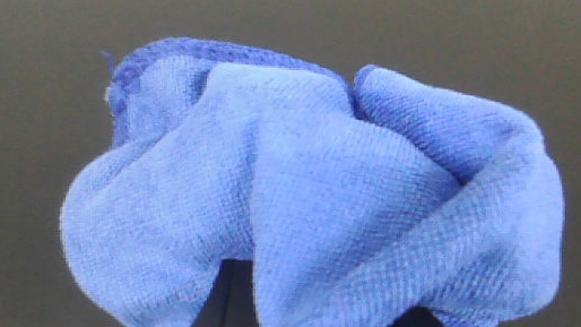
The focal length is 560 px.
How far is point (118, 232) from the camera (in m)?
0.108
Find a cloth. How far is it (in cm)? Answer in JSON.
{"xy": [387, 194], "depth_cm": 10.3}
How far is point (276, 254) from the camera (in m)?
0.094
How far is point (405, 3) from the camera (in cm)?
44.6
